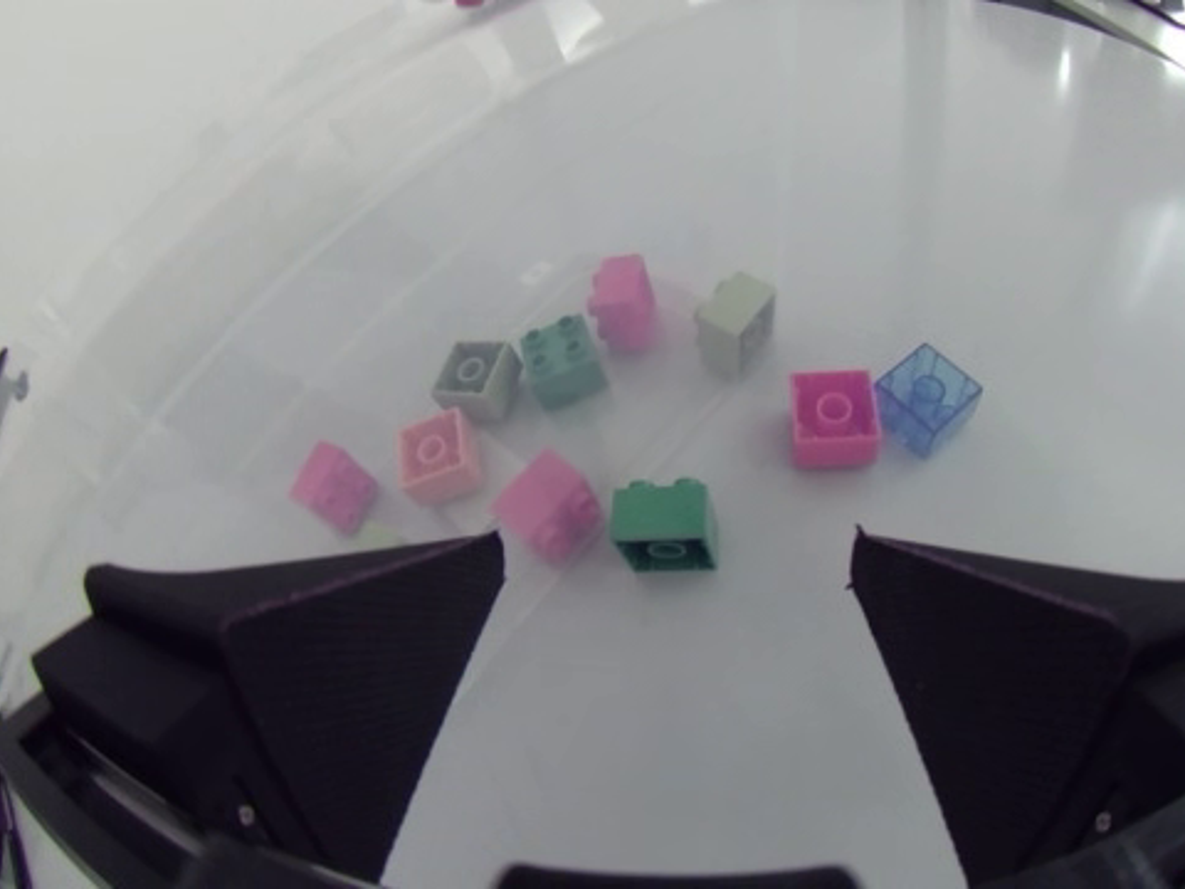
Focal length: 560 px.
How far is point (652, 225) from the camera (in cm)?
31.9
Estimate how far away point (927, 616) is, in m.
0.073
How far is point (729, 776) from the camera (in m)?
0.150
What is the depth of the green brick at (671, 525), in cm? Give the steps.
Real span ≈ 3.3 cm
Opposite edges: (610, 528), (714, 523)
Span in the image = sqrt((714 - 610)^2 + (528 - 523)^2) = 104 px
Depth = focal length * real span / span in the image = 560 * 3.3 / 104 = 17.8 cm
